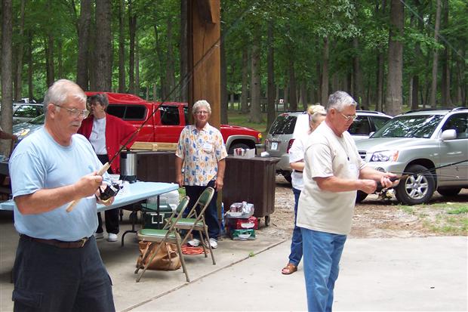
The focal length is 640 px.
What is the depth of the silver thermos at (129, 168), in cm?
780.9
